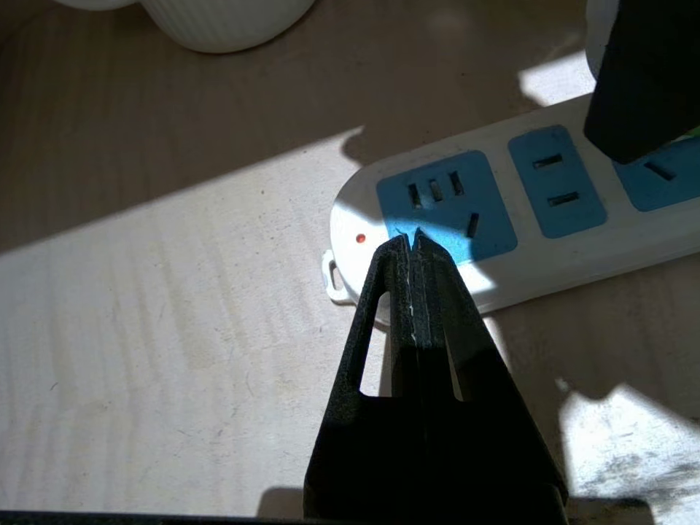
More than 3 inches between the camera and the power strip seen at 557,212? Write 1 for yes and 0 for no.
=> 1
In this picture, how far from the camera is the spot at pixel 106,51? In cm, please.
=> I'd say 25.1 centimeters.
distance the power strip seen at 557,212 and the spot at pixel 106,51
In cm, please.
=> Around 24.0 centimeters.
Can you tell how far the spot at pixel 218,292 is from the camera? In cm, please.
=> About 18.3 centimeters from the camera.
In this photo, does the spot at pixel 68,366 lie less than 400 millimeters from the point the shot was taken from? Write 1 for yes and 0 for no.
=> 1
